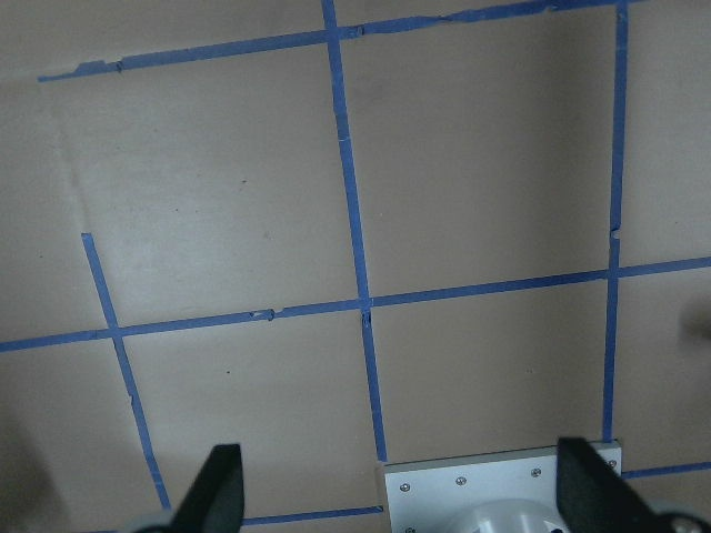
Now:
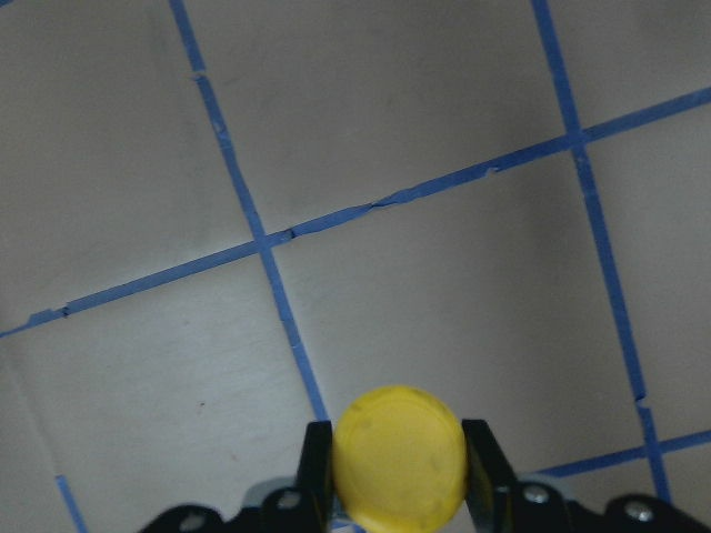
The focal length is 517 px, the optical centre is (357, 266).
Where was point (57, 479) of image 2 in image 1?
[83, 236]
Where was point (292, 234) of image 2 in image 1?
[362, 31]
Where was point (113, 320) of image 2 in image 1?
[170, 84]
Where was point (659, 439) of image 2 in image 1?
[620, 265]
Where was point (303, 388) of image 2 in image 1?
[341, 180]
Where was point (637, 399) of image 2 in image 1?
[612, 230]
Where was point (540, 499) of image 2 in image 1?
on the gripper
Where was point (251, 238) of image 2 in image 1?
[323, 26]
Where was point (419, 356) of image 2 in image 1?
[449, 167]
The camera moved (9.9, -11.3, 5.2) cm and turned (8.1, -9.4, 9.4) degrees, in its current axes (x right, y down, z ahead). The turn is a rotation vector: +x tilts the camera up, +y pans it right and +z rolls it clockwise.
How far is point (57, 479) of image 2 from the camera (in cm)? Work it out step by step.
Match in image 1: (83, 236)
Lens distortion: small
Without the rotation = (83, 236) rotated by (-8.1, 9.4, -9.4) degrees = (187, 344)
Shift in y = 344 - 479 = -135 px
Pixels from centre = 344 - 266 = 78 px
Depth = (focal length × move down - pixels from centre × move ahead) / shift = (517 × (-11.3) - 78 × 5.2) / (-135) = (-5842.1 - 405.6) / (-135) = -6247.7 / (-135) = 46.3 cm
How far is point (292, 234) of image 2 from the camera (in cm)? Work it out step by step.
Match in image 1: (362, 31)
Lens distortion: small
Without the rotation = (362, 31) rotated by (-8.1, 9.4, -9.4) degrees = (414, 108)
Shift in y = 108 - 234 = -126 px
Pixels from centre = 108 - 266 = -158 px
Depth = (focal length × move down - pixels from centre × move ahead) / shift = (517 × (-11.3) - (-158) × 5.2) / (-126) = (-5842.1 - (-821.6)) / (-126) = -5020.5 / (-126) = 39.8 cm
